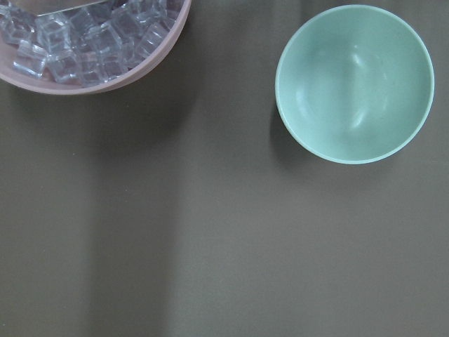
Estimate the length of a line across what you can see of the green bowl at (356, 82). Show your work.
Physical size: about 13.7 cm
Edges: (276, 84), (433, 84)
Size in pixels = 433 - 276 = 157 px
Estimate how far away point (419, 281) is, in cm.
34.0
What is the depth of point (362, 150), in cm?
30.0
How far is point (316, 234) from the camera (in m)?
0.340
